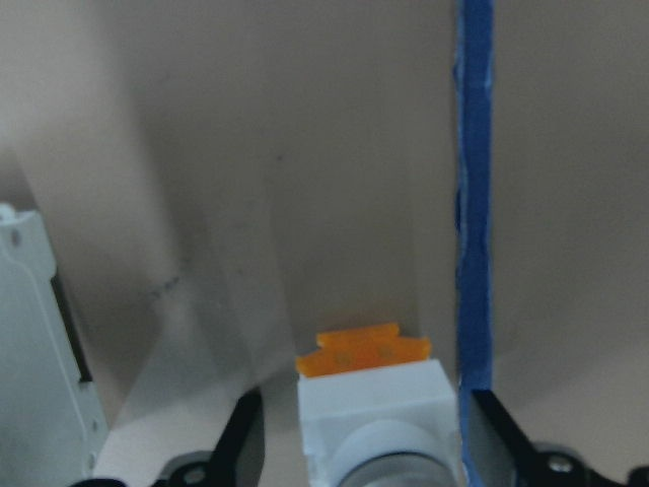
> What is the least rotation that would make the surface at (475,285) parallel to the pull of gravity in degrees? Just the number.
90
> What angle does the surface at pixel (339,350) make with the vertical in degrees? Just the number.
1
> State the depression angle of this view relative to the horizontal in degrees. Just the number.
67
